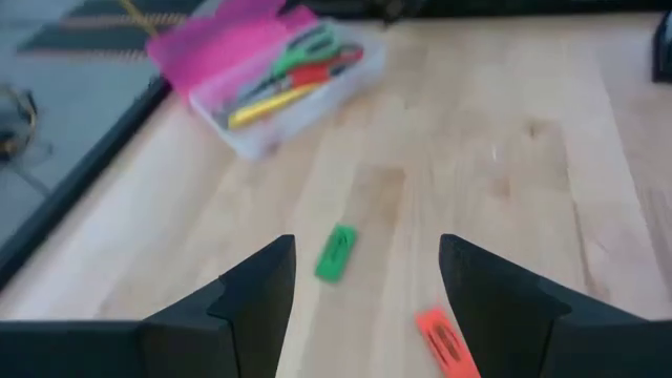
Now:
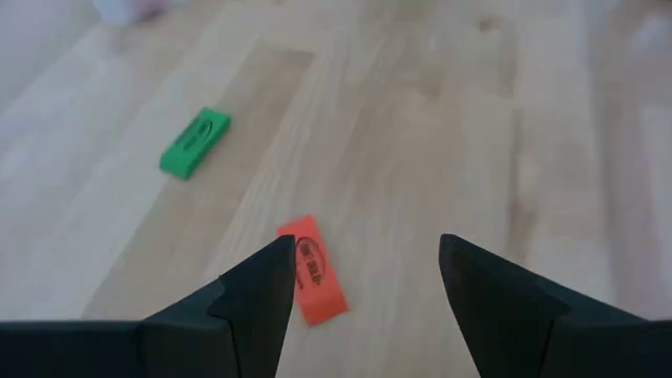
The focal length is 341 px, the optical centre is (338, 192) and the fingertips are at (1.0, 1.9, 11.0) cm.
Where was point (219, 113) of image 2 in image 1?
[349, 227]
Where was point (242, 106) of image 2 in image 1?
[360, 220]
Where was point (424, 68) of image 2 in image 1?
[493, 174]
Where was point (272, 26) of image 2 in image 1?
[366, 149]
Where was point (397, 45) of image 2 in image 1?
[467, 155]
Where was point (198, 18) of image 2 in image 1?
[308, 147]
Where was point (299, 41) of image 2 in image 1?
[390, 159]
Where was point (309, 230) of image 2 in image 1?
[440, 318]
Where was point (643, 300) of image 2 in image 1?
out of view
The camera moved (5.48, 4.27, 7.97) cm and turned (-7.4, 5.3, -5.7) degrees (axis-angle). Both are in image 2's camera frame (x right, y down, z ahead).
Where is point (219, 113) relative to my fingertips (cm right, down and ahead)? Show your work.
Match in image 1: (349, 227)
Lens distortion: small
Without the rotation = (349, 227) rotated by (7.4, -5.3, 5.7) degrees = (316, 182)
Disparity in x = 316 − 219 = 97 px
Pixels from centre = 316 − 338 = -22 px
Depth = (focal length × move right − pixels from centre × move ahead) / disparity = (341 × 5.48 − (-22) × 7.97) / 97 = (1868.68 − (-175.34)) / 97 = 2044.02 / 97 = 21.1 cm
Right of the camera = (x − centre x) × depth / focal length = (219 − 338) × 21.1 / 341 = -7.4 cm
Down from the camera = (y − centre y) × depth / focal length = (113 − 192) × 21.1 / 341 = -4.9 cm
Offset = (right, down, depth) − fingertips = (-7.4, -4.9, 21.1) − (1.0, 1.9, 11.0) = (-8.4, -6.8, 10.1) cm
Would the fingertips close on that exact spot? no
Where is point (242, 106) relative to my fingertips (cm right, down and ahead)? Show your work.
Match in image 1: (360, 220)
Lens distortion: small
Without the rotation = (360, 220) rotated by (7.4, -5.3, 5.7) degrees = (328, 176)
Disparity in x = 328 − 242 = 86 px
Pixels from centre = 328 − 338 = -10 px
Depth = (focal length × move right − pixels from centre × move ahead) / disparity = (341 × 5.48 − (-10) × 7.97) / 86 = (1868.68 − (-79.7)) / 86 = 1948.38 / 86 = 22.7 cm
Right of the camera = (x − centre x) × depth / focal length = (242 − 338) × 22.7 / 341 = -6.4 cm
Down from the camera = (y − centre y) × depth / focal length = (106 − 192) × 22.7 / 341 = -5.7 cm
Offset = (right, down, depth) − fingertips = (-6.4, -5.7, 22.7) − (1.0, 1.9, 11.0) = (-7.4, -7.6, 11.7) cm
Would the fingertips close on that exact spot? no
